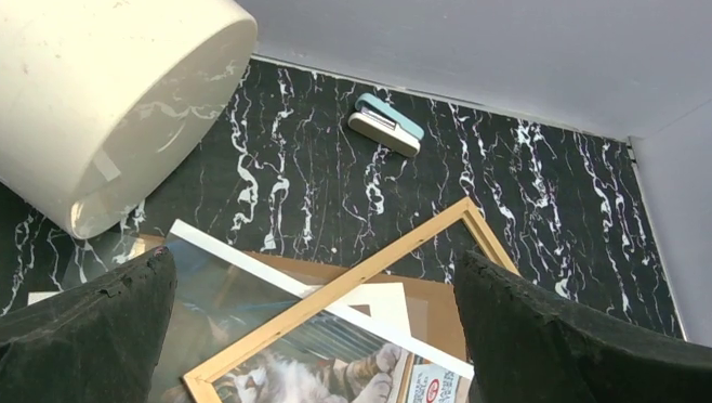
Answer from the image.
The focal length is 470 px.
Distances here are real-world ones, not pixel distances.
The Euclidean distance from the spot at pixel (x=557, y=354) to the spot at pixel (x=290, y=288) measures 453 millimetres.
The actual distance between the spot at pixel (x=661, y=212) and the spot at pixel (x=340, y=371) is close to 704 millimetres.
Seen from the camera, the spot at pixel (x=290, y=288) lies at a depth of 522 millimetres.
The 3D distance between the spot at pixel (x=617, y=99) and the spot at pixel (x=601, y=215) comes to 196 millimetres.
Depth-wise, the spot at pixel (x=601, y=215) exceeds the spot at pixel (x=557, y=354) by 712 millimetres.
Along the camera's viewing axis, the spot at pixel (x=278, y=386) is 479 millimetres out.
